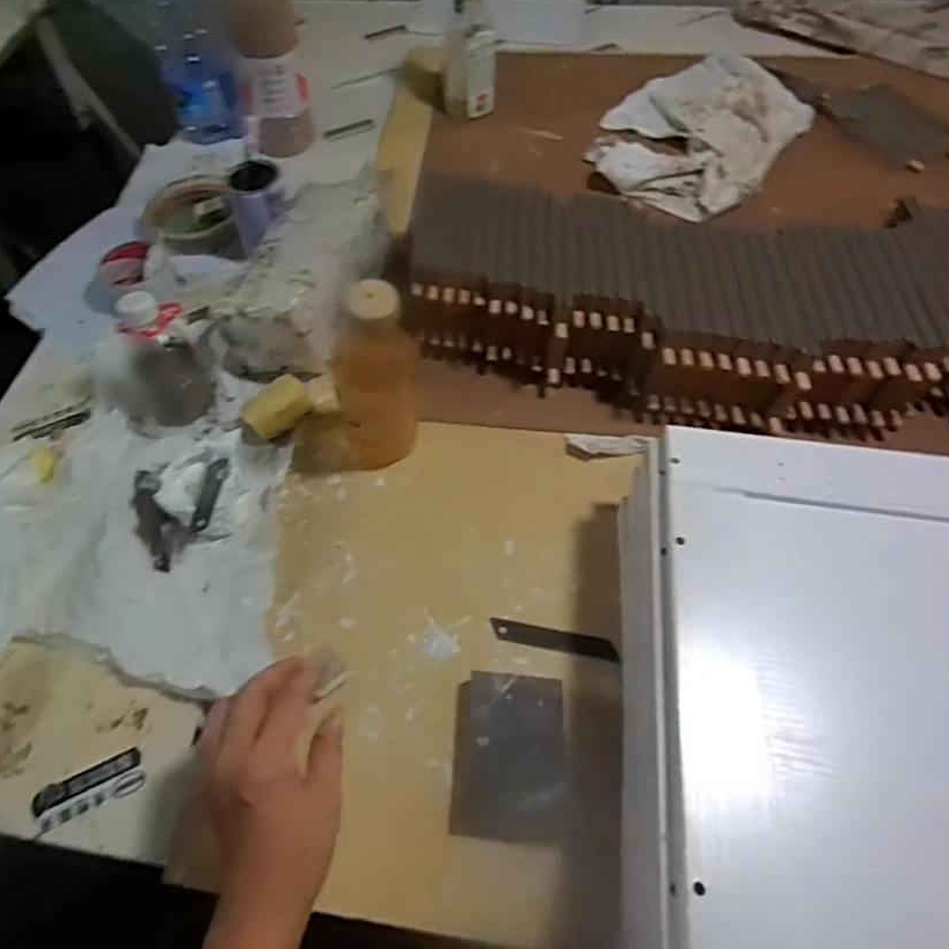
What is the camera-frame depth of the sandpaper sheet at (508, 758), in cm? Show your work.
Opposite edges: (508, 672), (508, 844)
True size across the line of sight ≈ 12.2 cm
Size in pixels = 844 − 672 = 172 px
Focal length ≈ 700 px
Depth = focal length × true size / size in pixels = 700 × 12.2 / 172 = 49.7 cm
